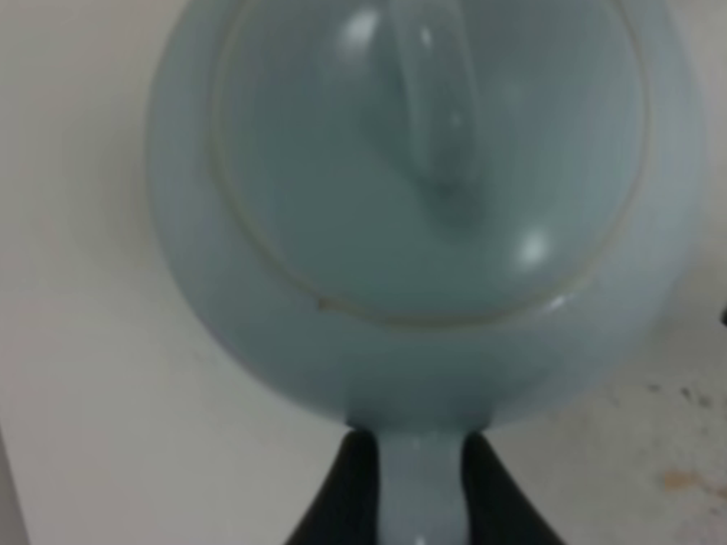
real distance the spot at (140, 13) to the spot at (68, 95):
4.2 cm
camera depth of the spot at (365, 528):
9.6 cm
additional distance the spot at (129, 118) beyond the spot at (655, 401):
5.4 cm
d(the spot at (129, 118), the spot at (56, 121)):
3.1 cm
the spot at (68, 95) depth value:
27.5 cm
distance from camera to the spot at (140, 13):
25.1 cm
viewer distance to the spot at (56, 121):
28.1 cm
